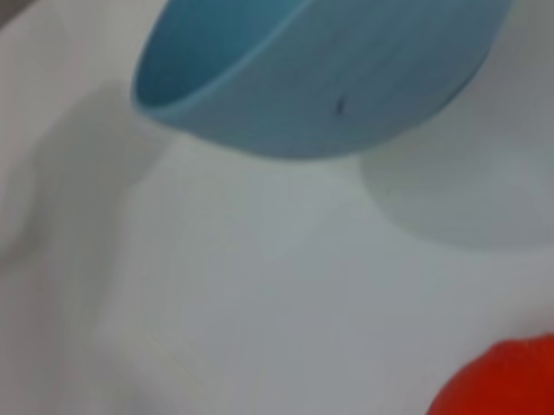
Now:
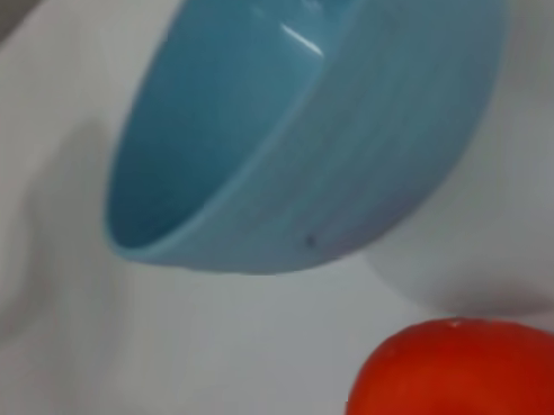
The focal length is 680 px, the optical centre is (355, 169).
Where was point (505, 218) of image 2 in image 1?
[506, 199]
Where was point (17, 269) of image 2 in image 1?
[16, 212]
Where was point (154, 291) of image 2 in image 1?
[151, 242]
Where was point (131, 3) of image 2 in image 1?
out of view
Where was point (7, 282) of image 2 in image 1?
[4, 224]
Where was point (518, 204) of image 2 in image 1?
[521, 187]
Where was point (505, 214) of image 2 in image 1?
[506, 195]
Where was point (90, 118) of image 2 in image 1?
[109, 78]
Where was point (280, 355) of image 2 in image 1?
[269, 310]
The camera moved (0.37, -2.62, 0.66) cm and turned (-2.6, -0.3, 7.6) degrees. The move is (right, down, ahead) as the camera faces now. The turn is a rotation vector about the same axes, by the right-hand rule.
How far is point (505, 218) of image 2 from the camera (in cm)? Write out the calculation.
Same point in image 1: (506, 199)
Lens distortion: small
Without the rotation = (506, 199) rotated by (2.6, 0.3, -7.6) degrees = (510, 148)
Disparity in y = 148 - 218 = -70 px
Pixels from centre = 148 - 169 = -21 px
Depth = (focal length * move down - pixels from centre * move ahead) / disparity = (680 * (-2.62) - (-21) * 0.66) / (-70) = (-1781.6 - (-13.86)) / (-70) = -1767.74 / (-70) = 25.3 cm
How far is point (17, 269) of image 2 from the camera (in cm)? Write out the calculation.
Same point in image 1: (16, 212)
Lens distortion: small
Without the rotation = (16, 212) rotated by (2.6, 0.3, -7.6) degrees = (28, 225)
Disparity in y = 225 - 269 = -44 px
Pixels from centre = 225 - 169 = 56 px
Depth = (focal length * move down - pixels from centre * move ahead) / disparity = (680 * (-2.62) - 56 * 0.66) / (-44) = (-1781.6 - 36.96) / (-44) = -1818.56 / (-44) = 41.3 cm
